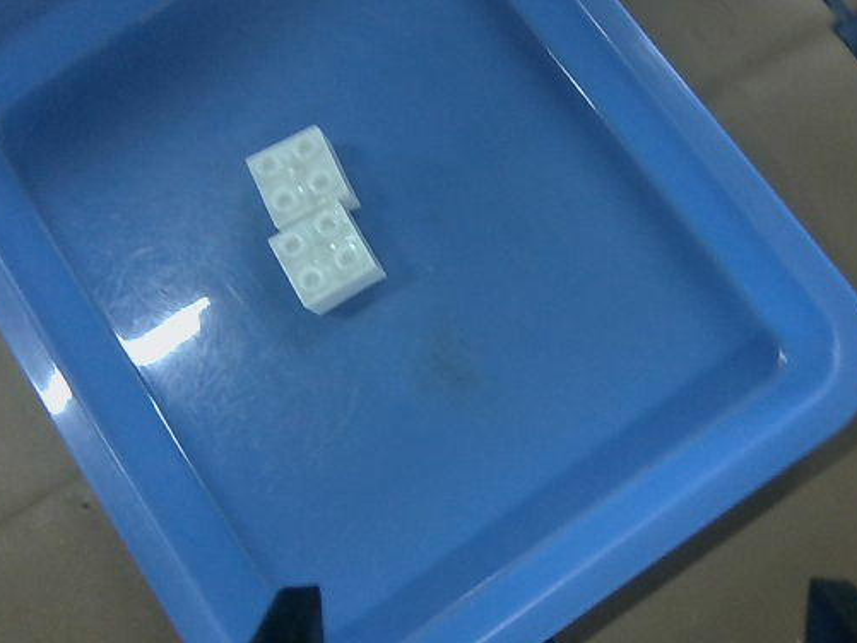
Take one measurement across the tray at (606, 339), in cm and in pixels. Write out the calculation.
Real size ≈ 26.1 cm
Edge pixels: (76, 456), (652, 46)
Apparent size = √((652 - 76)² + (456 - 46)²) = 707 px
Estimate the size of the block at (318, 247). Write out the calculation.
Real size ≈ 3.5 cm
Edge pixels: (302, 219), (348, 296)
Apparent size = √((348 - 302)² + (296 - 219)²) = 90 px
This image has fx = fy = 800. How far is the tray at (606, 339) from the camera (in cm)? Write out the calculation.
Depth = focal length · real size / apparent size = 800 · 26.1 / 707 = 29.5 cm
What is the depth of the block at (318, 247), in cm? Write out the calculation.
Depth = focal length · real size / apparent size = 800 · 3.5 / 90 = 31.1 cm
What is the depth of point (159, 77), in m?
0.35
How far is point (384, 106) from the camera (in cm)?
33.8
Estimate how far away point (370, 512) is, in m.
0.31
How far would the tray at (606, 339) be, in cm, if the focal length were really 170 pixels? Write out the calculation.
Depth = focal length · real size / apparent size = 170 · 26.1 / 707 = 6.3 cm
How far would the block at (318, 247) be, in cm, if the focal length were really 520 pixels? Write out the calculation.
Depth = focal length · real size / apparent size = 520 · 3.5 / 90 = 20.2 cm
